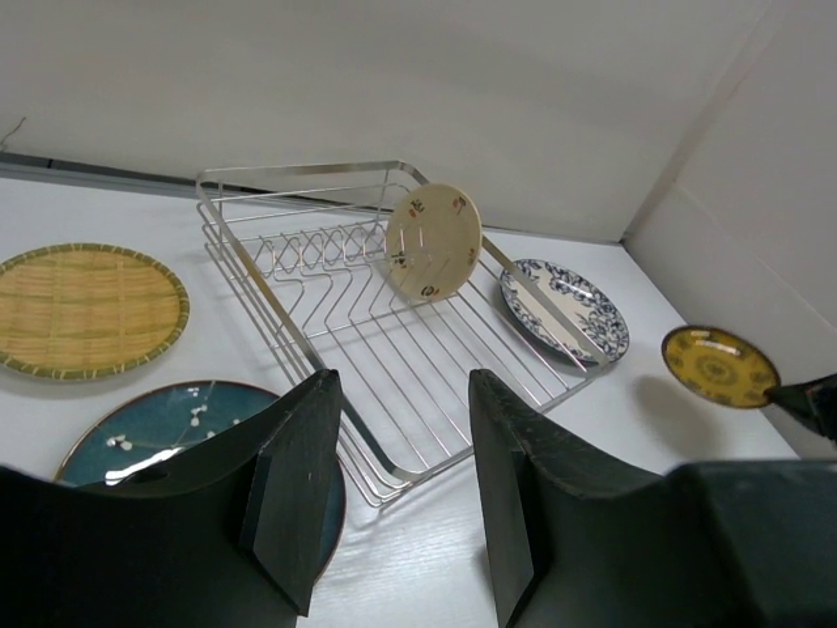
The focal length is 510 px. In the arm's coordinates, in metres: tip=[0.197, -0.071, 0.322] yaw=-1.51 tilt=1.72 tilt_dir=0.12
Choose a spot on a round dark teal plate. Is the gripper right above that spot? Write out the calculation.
Round dark teal plate: at (170, 419)
Going straight down, the gripper lands: below the image
Error right in the image ≈ -0.118 m
Error up in the image ≈ 0.169 m
Image right, in the arm's axes = (cos(yaw), sin(yaw)) = (cos(-1.51), sin(-1.51)) = (0.061, -0.998)
Image up, in the arm's axes = (-sin(yaw), cos(yaw)) = (0.998, 0.061)
Move = error right * image right + error up * image up = -0.118 * (0.061, -0.998) + 0.169 * (0.998, 0.061) = (0.161, 0.128) m
Goal = tip + move = (0.197, -0.071) + (0.161, 0.128) = (0.358, 0.057) m
Distance to move = sqrt(0.161^2 + 0.128^2) = 0.206 m
Lined up (within 0.02 m)? 0.206 >= 0.02, so no
